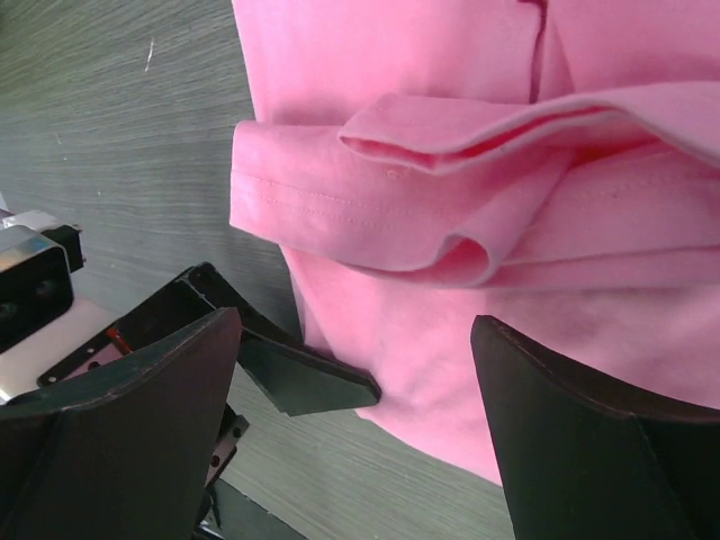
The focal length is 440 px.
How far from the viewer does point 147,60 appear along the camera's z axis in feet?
0.862

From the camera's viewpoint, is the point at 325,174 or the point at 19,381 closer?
the point at 325,174

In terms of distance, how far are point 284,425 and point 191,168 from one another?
0.189 metres

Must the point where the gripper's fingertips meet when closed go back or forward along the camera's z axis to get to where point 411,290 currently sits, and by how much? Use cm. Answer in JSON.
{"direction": "forward", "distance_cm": 3.1}

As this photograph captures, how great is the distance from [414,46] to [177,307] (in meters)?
0.175

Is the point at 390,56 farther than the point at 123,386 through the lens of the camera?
Yes

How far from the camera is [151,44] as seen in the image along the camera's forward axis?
0.256m

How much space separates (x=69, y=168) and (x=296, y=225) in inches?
13.26

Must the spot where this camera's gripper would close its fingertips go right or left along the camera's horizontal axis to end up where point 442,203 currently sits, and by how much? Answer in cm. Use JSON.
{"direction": "right", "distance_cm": 2.6}

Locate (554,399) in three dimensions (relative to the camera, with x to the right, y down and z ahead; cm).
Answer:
(3.8, 2.6, 8.6)

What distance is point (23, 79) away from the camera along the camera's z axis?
1.254ft

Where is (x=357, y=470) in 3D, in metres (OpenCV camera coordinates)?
(-0.003, 0.130, 0.282)

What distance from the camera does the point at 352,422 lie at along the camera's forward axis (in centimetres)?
26.6

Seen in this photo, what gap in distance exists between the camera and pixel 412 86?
15.5 cm

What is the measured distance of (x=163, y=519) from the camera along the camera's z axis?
0.094 metres

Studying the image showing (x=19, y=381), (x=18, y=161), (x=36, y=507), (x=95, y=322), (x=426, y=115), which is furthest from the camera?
(x=18, y=161)

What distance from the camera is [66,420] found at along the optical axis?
6.2 centimetres

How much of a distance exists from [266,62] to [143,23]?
4.43 inches

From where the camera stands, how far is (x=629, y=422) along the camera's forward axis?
0.203 feet

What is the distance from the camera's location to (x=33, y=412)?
0.197 ft

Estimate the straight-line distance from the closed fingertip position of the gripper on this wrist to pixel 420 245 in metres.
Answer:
0.037

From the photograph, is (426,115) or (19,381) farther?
(19,381)

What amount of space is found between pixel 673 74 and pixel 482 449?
14.1 cm

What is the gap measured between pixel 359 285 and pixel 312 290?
0.028 meters

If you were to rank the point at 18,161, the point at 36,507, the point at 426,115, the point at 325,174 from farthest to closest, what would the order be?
the point at 18,161 > the point at 325,174 > the point at 426,115 > the point at 36,507

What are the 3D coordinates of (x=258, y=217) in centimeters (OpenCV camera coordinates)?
(-4.1, -2.1, 17.6)

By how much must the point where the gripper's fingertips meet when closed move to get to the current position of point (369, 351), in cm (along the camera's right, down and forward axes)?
(0.6, 2.0, 5.7)
